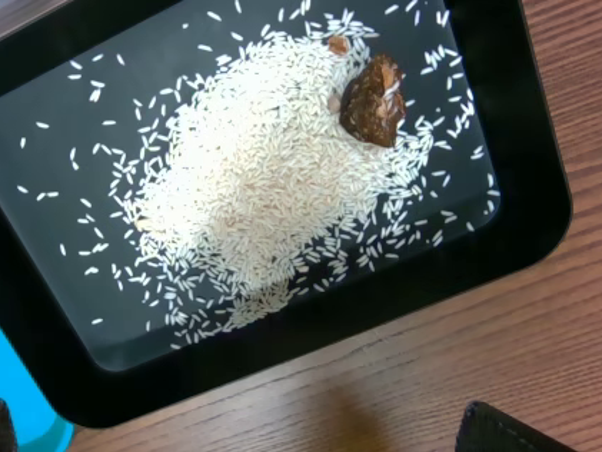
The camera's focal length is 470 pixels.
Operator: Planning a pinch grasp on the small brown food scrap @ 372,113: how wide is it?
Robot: around 28 mm
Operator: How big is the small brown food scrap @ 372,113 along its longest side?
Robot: around 40 mm
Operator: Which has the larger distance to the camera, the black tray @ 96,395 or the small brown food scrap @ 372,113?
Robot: the black tray
